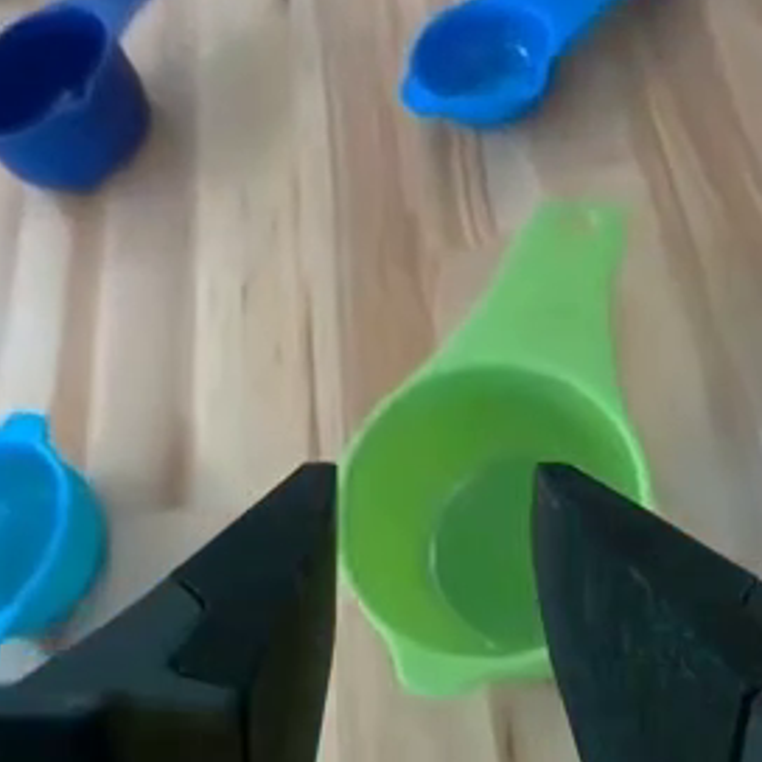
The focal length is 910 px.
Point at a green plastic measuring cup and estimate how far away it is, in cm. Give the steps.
Pixel: (511, 402)
Endpoints: (393, 654), (615, 278)
Apparent span = √((615 − 393)² + (654 − 278)²) = 437 px
Physical span ≈ 11.5 cm
Distance = focal length × physical span ÷ apparent span = 910 × 11.5 ÷ 437 = 23.9 cm
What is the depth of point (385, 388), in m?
0.305
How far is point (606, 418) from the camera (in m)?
0.226
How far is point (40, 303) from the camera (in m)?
0.377
